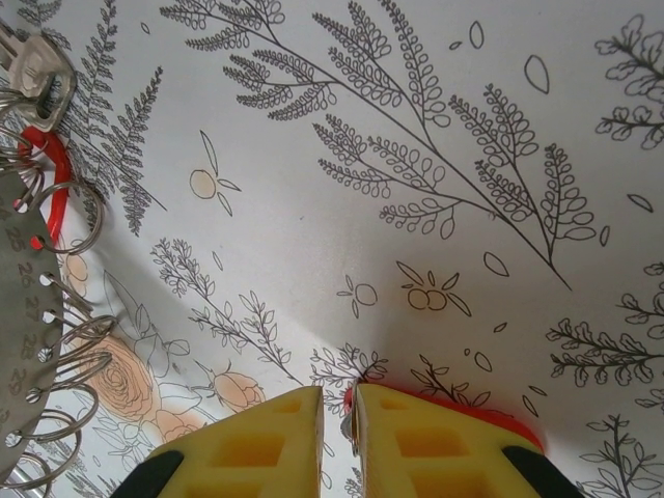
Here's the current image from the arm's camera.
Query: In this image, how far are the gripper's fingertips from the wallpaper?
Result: Roughly 49 mm.
